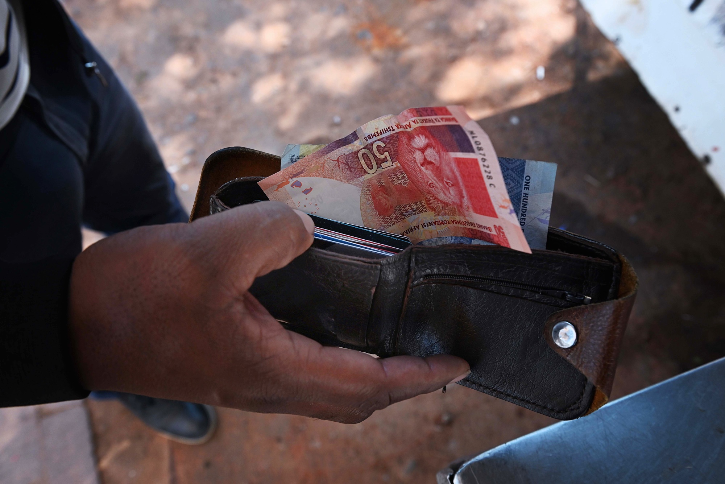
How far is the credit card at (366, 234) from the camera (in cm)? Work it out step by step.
Opposite edges: (313, 222), (411, 245)
Actual size ~ 4.6 cm
Size in pixels = sqrt((411 - 313)**2 + (245 - 222)**2) = 101 px
Focal length ~ 660 px
Depth = focal length * actual size / size in pixels = 660 * 4.6 / 101 = 30.1 cm
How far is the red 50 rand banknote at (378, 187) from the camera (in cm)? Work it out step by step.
Opposite edges: (260, 186), (515, 211)
Actual size ~ 11.6 cm
Size in pixels = sqrt((515 - 260)**2 + (211 - 186)**2) = 256 px
Depth = focal length * actual size / size in pixels = 660 * 11.6 / 256 = 29.9 cm
